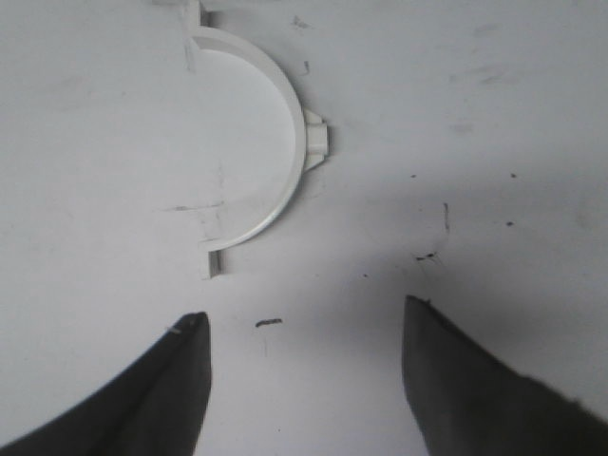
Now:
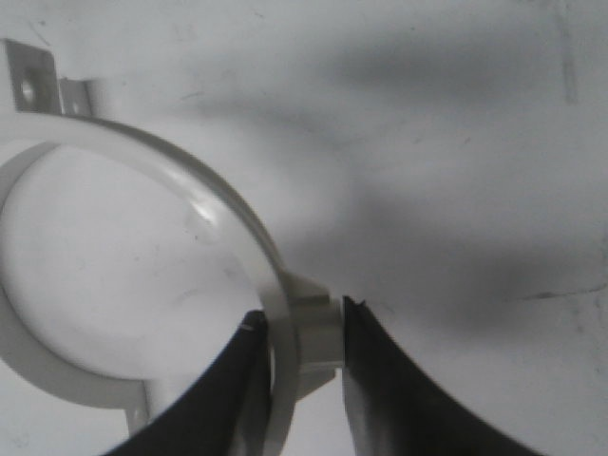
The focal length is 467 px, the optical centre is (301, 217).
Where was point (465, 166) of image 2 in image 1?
[125, 111]
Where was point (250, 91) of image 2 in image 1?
out of view
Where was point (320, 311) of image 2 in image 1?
moved
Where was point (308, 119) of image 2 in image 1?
[18, 72]
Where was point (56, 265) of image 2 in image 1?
out of view
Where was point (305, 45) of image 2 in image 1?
[19, 24]
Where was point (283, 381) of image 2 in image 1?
moved
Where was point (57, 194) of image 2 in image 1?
out of view
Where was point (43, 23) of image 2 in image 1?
out of view
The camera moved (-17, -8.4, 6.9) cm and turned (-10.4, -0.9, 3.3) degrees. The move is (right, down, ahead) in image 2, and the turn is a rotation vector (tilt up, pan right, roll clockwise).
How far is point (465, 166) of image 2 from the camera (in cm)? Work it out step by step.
Same point in image 1: (125, 111)
Lens distortion: small
Corrected for the turn = (125, 111) rotated by (10.4, 0.9, -3.3) degrees = (115, 29)
Shift in x = 115 − 465 = -350 px
Pixels from centre = 115 − 301 = -186 px
Depth = (focal length × move right − pixels from centre × move ahead) / shift = (467 × (-17) − (-186) × 6.9) / (-350) = (-7939 − (-1283.4)) / (-350) = -6655.6 / (-350) = 19.0 cm
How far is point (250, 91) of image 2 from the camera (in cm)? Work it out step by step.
Same point in image 1: out of view, so can't triangulate
Depth ≈ 18.9 cm
